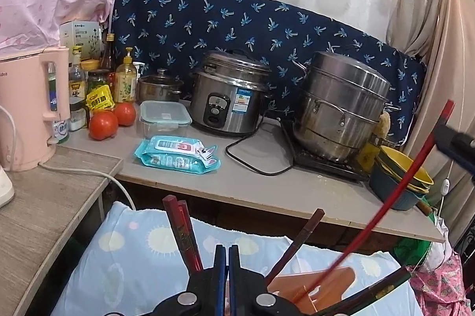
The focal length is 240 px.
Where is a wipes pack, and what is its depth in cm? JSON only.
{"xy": [175, 152], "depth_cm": 53.6}
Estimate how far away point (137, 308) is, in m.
0.28
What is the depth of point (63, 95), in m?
0.36
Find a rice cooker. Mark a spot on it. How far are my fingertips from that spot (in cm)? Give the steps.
Where the fingertips would meet: pixel (226, 251), depth ≈ 13.1 cm
Rice cooker: pixel (231, 95), depth ≈ 68.0 cm
Ahead = object depth − fingertip depth = 68.0 − 13.1 = 54.9 cm
Right of the fingertips ≈ 1.1 cm
Down from the fingertips ≈ -31.1 cm
Distance = √(ahead² + right² + down²) = √(54.9² + 1.1² + (-31.1)²) = 63.1 cm
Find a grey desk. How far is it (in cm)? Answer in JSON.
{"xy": [305, 201], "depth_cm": 57.1}
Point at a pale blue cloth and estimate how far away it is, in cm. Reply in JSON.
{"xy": [148, 279], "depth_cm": 32.2}
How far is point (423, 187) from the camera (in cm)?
58.0
